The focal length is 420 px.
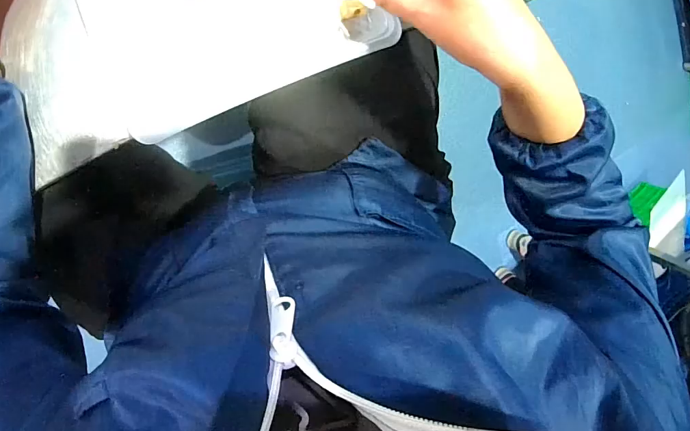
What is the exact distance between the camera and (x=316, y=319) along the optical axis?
16.8 cm

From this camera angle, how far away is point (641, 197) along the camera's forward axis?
1486mm

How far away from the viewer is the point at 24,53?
225 millimetres

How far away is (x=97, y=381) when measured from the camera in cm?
16.0

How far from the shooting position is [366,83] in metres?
0.400

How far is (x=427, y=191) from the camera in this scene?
44.3cm

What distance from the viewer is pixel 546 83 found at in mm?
232

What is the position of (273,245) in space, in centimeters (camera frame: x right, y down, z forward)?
(-4.0, 1.7, 23.2)

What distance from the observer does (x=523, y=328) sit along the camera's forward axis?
0.173 m

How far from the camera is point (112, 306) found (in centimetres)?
30.3
